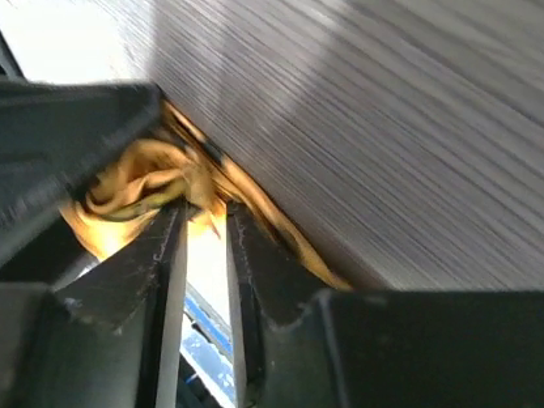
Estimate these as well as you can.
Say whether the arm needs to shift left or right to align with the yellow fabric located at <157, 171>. Left for the yellow fabric located at <157, 171>.
